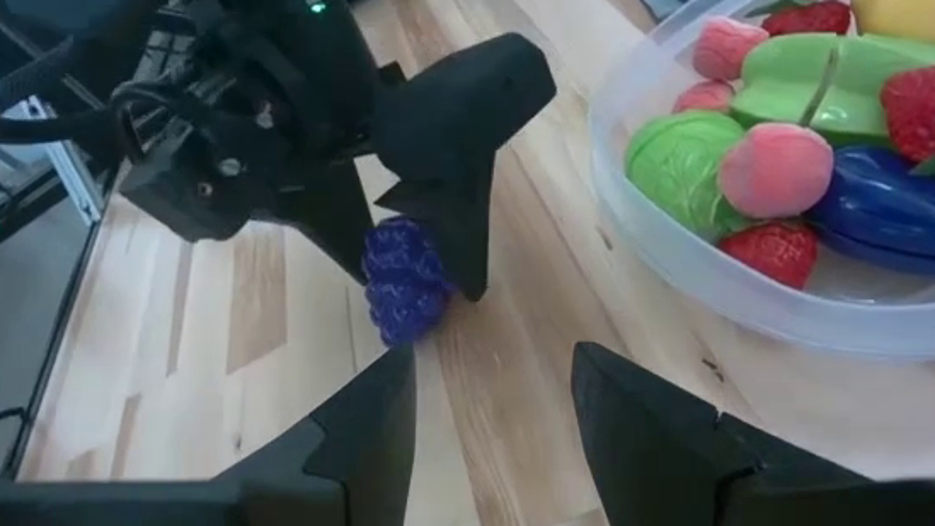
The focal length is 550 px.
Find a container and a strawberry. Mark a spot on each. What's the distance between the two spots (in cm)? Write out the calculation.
Container: pixel (871, 310), depth ~ 13.9 cm
Strawberry: pixel (775, 247), depth ~ 17.9 cm
Gap across the image ~ 1.8 cm
Depth gap = 17.9 - 13.9 = 4.0 cm
Distance = sqrt(gap across the image**2 + depth gap**2) = sqrt(1.8**2 + 4.0**2) = 4.4 cm
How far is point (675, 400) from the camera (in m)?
0.077
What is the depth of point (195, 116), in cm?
18.0
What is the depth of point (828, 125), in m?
0.189
